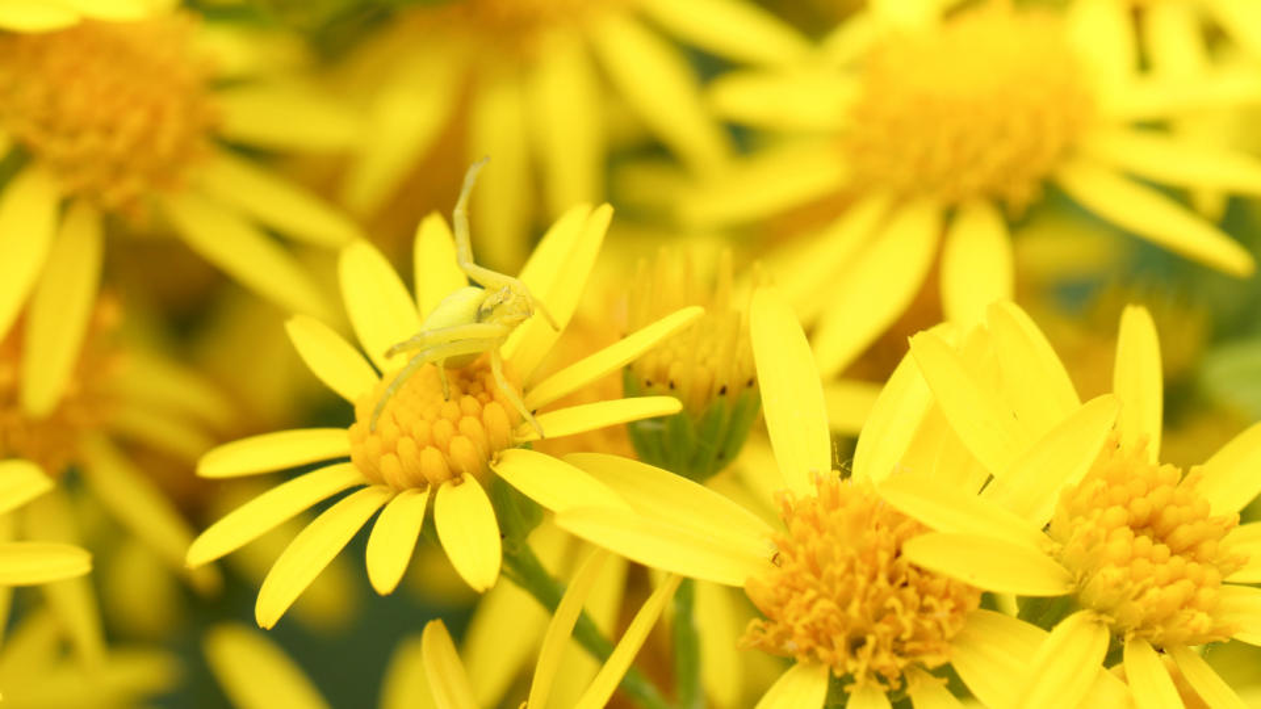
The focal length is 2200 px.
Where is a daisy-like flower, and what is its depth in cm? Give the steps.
Location: (428, 422)
Endpoints: (192, 563), (696, 307)
Apparent size = √((696 - 192)² + (563 - 307)²) = 565 px
Physical size ≈ 1.9 cm
Depth = focal length · physical size / apparent size = 2200 · 1.9 / 565 = 7.4 cm
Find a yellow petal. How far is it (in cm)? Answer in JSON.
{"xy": [61, 310], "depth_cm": 9.2}
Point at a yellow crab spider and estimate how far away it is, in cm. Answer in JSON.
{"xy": [468, 318], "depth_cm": 7.1}
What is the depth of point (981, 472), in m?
0.07
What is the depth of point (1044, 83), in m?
0.10
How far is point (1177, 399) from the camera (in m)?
0.10
